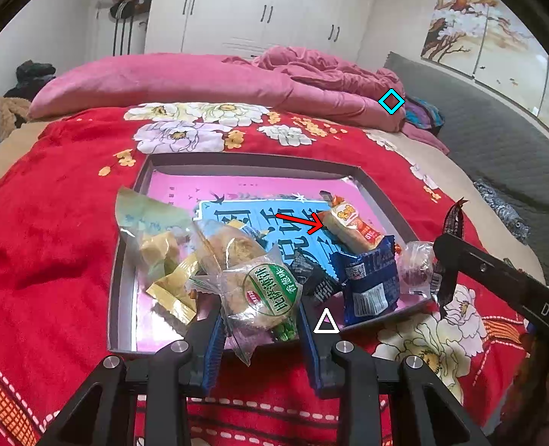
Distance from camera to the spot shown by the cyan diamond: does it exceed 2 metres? No.
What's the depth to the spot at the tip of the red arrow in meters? Around 0.260 metres.
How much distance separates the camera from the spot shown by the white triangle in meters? Around 0.174 metres.
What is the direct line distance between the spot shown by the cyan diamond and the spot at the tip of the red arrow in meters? Around 0.930 metres.
